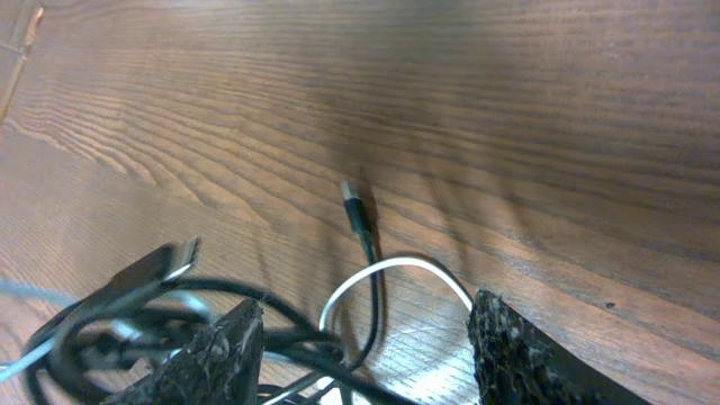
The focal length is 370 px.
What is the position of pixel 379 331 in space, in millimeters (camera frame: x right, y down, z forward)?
(13, 76, 211)

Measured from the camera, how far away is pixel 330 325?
228mm

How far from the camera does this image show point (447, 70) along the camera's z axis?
0.732ft

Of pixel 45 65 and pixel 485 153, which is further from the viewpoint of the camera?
pixel 45 65

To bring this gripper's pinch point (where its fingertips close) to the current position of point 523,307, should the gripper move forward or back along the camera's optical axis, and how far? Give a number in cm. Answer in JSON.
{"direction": "forward", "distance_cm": 8.2}

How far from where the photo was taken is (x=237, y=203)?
29.1 centimetres

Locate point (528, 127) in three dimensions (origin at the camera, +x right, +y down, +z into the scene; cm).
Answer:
(9.1, -3.9, 19.3)

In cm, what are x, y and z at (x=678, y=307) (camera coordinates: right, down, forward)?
(13.3, 4.4, 14.9)

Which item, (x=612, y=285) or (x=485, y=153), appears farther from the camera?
(x=485, y=153)

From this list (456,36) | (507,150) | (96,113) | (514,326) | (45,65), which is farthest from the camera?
(45,65)

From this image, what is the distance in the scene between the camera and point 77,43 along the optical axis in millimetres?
530

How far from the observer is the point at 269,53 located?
0.309m

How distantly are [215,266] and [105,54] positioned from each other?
37.5 cm

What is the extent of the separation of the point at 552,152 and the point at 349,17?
0.177m

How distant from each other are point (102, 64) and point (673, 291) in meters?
0.603

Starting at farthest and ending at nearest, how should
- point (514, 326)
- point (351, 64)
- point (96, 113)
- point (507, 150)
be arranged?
point (96, 113) → point (351, 64) → point (507, 150) → point (514, 326)

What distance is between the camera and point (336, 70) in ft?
0.878

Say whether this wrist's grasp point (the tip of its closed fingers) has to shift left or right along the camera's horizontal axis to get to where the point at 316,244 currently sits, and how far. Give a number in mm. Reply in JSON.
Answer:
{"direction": "left", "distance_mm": 27}

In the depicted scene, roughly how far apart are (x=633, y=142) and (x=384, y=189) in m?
0.128

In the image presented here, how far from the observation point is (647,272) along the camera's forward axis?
0.511ft

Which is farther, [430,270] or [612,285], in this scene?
[430,270]

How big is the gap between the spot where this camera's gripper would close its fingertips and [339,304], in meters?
0.136

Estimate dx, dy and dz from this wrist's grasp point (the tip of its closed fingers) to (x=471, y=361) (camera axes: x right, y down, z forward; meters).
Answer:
(0.058, 0.046, 0.088)

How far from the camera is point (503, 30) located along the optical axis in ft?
0.689

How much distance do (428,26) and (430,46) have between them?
1.6 cm

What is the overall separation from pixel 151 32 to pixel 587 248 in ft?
1.585

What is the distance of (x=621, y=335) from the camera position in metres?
0.156
